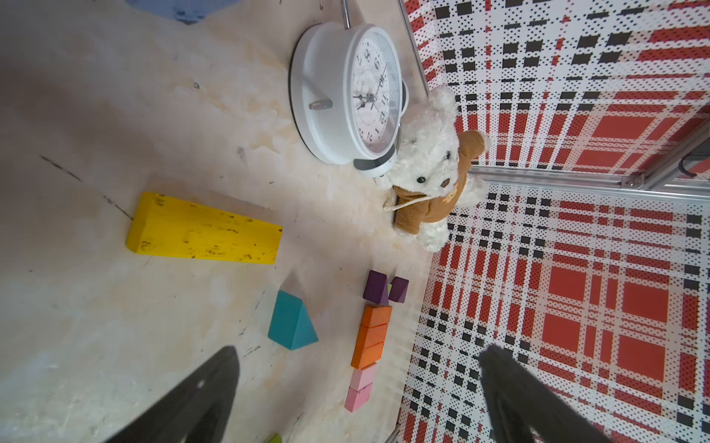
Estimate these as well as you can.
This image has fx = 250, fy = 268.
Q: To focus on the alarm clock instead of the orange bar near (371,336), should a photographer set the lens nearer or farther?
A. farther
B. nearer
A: B. nearer
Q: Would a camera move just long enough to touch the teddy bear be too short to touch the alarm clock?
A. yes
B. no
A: B. no
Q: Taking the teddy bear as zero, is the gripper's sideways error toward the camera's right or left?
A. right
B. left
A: B. left
